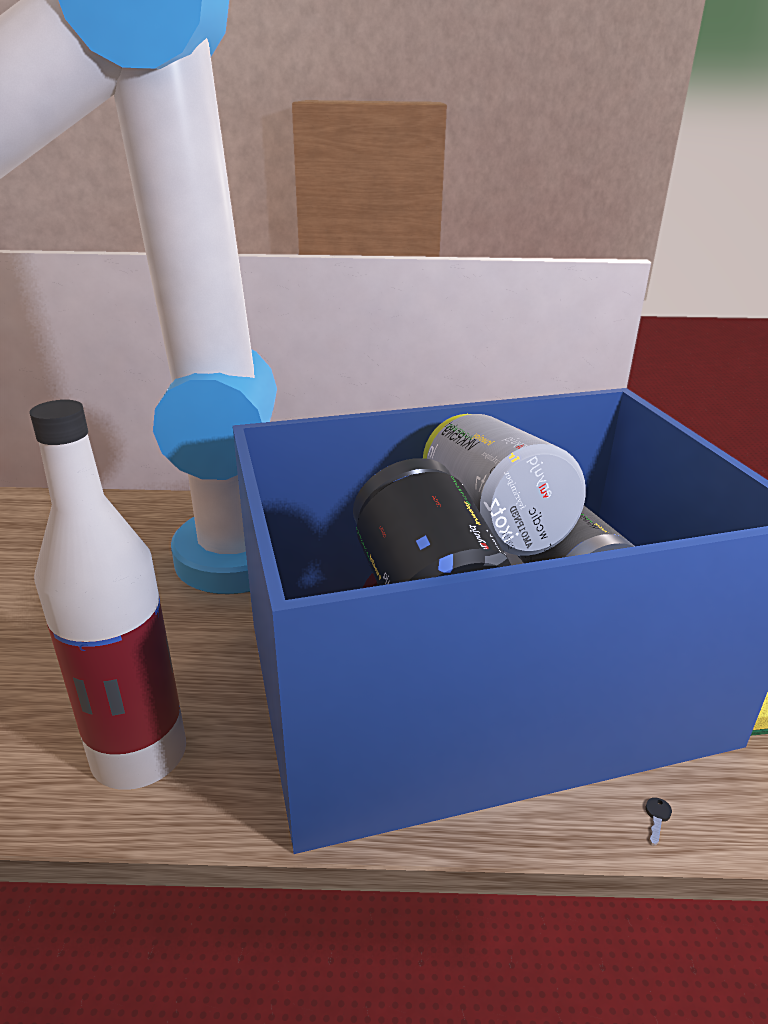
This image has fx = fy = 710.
camera to the jar at <512, 480> distance pls
Maybe 19.5 inches.

camera to the bottle at <104, 614> distance pls
Maybe 18.4 inches.

camera to the key at <657, 816> distance pls
Maybe 21.0 inches.

camera to pixel <596, 227> distance pls
Maybe 189.6 inches.

camera to pixel <522, 447> distance pls
Maybe 19.5 inches.

